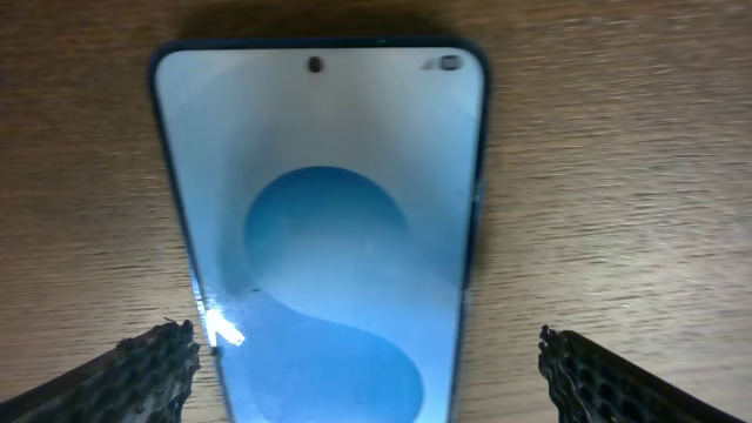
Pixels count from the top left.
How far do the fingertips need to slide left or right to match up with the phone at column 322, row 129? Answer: 0.01 m left, roughly.
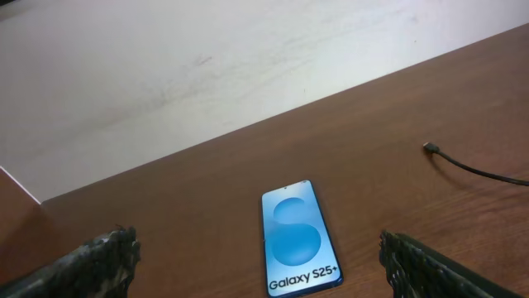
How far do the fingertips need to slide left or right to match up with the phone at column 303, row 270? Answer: 0.04 m right, roughly.
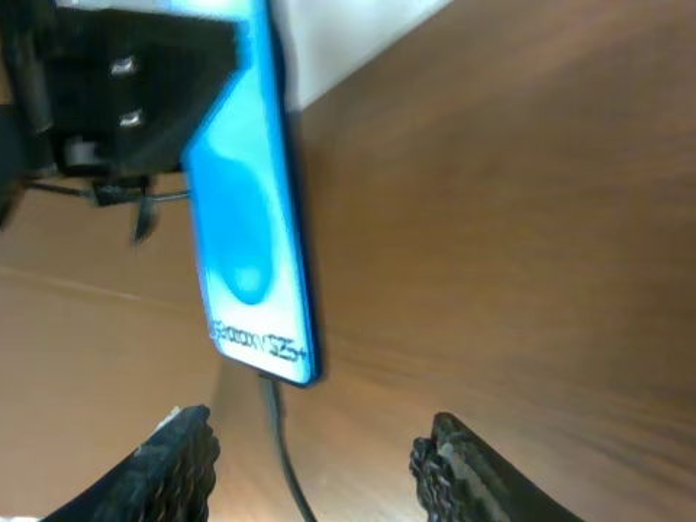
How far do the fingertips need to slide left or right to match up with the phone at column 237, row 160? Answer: 0.03 m left, roughly.
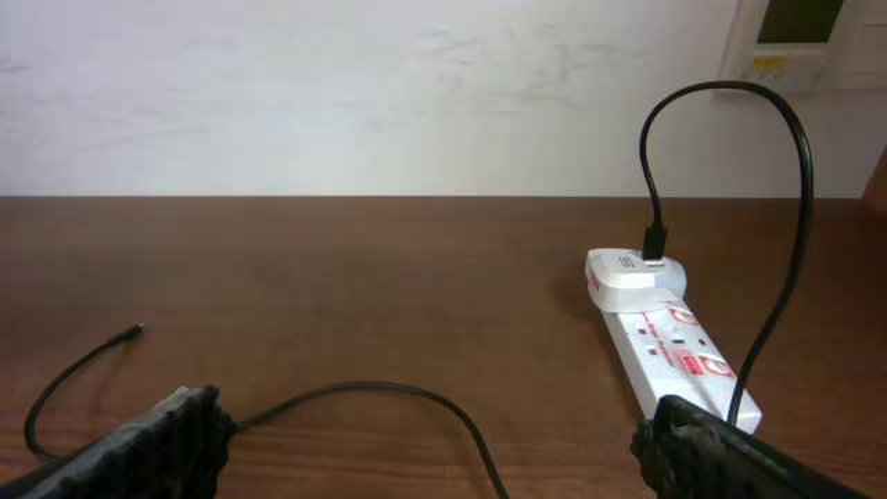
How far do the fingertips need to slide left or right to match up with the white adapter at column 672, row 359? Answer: 0.16 m right, roughly.
